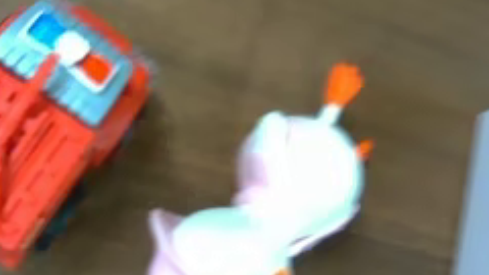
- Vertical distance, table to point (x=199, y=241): 4.3 centimeters
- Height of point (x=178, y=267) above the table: 4.2 centimeters
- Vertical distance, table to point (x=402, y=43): 0.0 centimeters
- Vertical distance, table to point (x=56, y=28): 7.0 centimeters
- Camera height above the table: 27.7 centimeters
